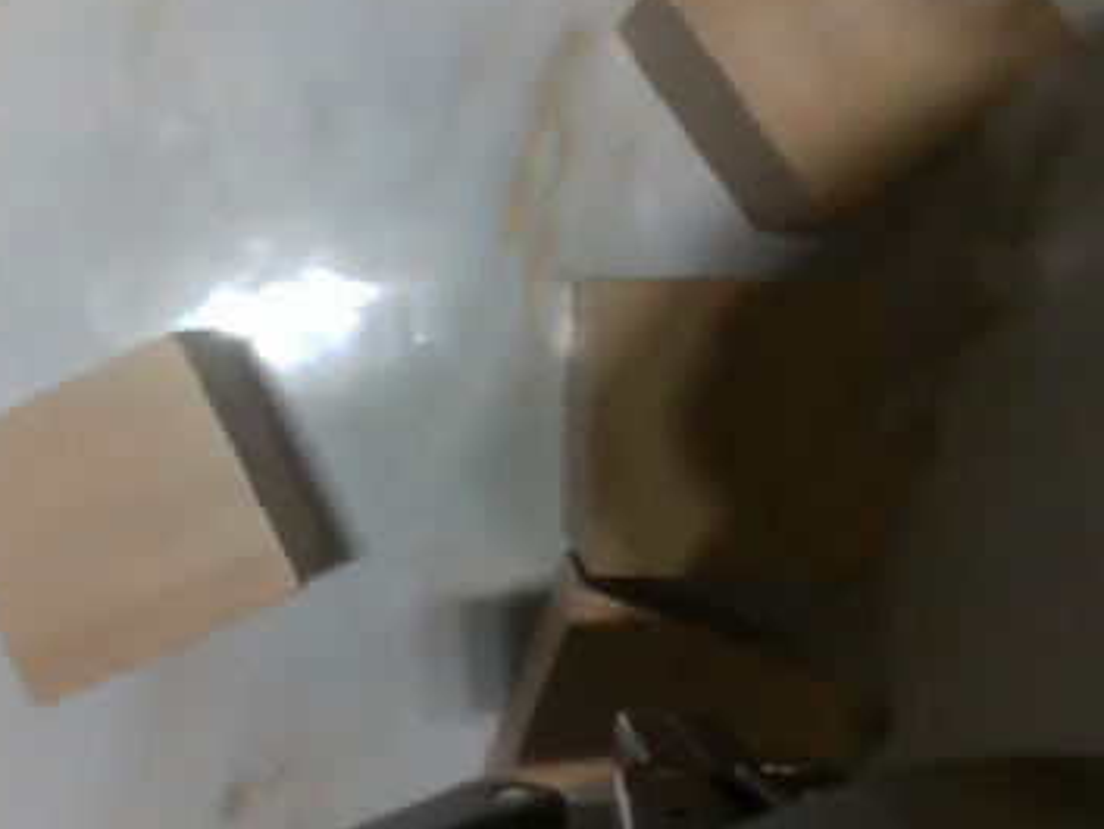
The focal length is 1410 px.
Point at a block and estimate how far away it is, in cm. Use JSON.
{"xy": [136, 517], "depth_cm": 28.6}
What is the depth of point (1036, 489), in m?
0.341
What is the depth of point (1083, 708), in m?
0.344
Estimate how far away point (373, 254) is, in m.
0.340
